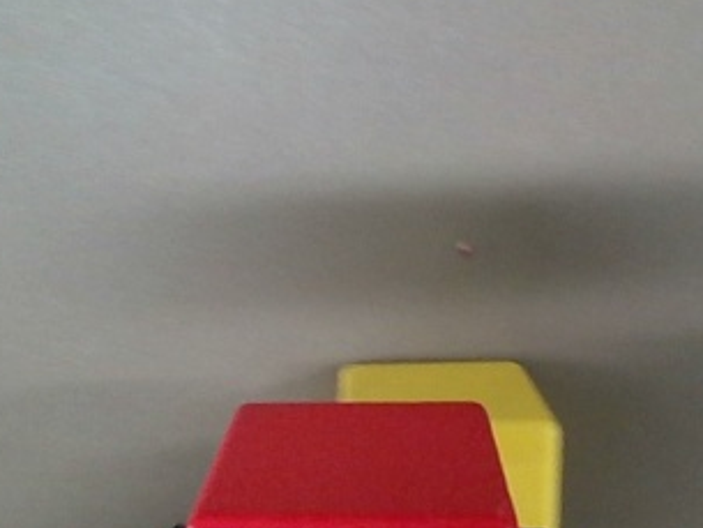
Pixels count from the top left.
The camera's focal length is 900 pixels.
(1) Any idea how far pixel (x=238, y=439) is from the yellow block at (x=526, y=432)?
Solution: Around 8 centimeters.
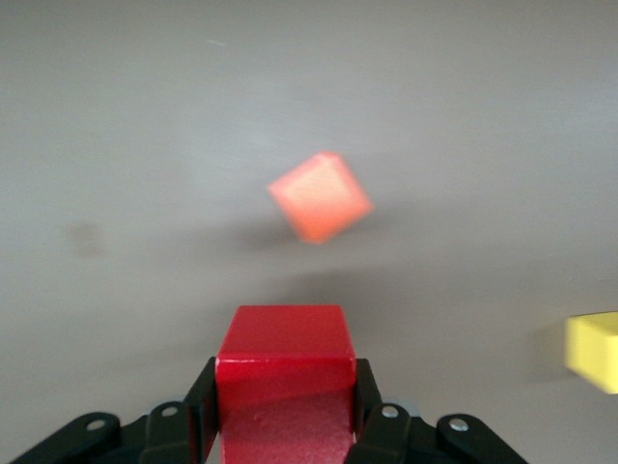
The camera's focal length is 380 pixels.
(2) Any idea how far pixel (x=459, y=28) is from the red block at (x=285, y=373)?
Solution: Around 30 centimeters.
